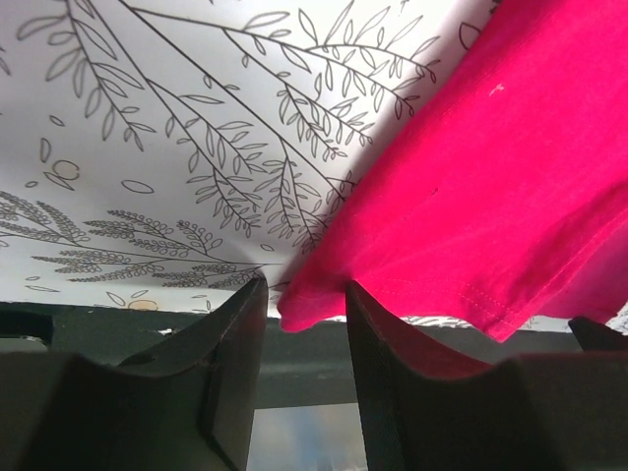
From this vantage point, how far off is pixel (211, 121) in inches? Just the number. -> 3.6
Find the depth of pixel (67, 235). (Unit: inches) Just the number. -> 4.3
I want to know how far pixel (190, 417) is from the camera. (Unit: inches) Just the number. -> 2.2
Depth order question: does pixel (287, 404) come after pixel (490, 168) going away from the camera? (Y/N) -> Y.
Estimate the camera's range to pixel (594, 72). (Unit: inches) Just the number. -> 3.8
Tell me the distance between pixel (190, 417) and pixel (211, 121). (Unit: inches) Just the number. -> 2.5
